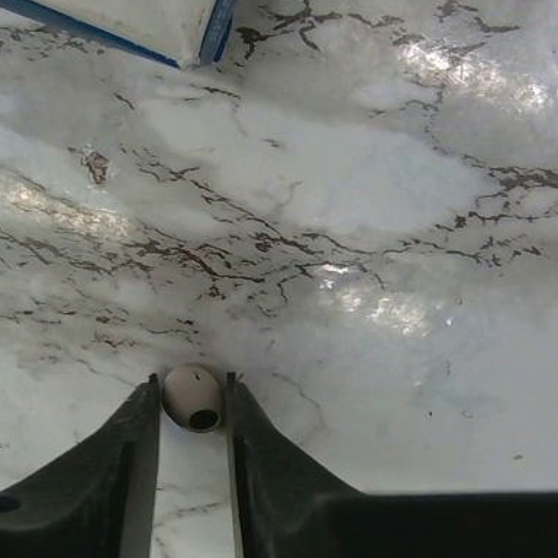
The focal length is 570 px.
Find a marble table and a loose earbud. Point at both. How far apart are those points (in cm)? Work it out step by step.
Marble table: pixel (444, 187), depth ≈ 12.6 cm
Loose earbud: pixel (192, 400), depth ≈ 14.6 cm
Offset across the image ≈ 7.6 cm
Depth offset = 14.6 - 12.6 = 2.0 cm
Distance = √(offset across the image² + depth offset²) = √(7.6² + 2.0²) = 7.9 cm
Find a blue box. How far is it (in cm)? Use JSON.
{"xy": [183, 6], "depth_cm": 8.4}
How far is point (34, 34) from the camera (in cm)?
11.8
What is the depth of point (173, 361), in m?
0.15
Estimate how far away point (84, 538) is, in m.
0.07
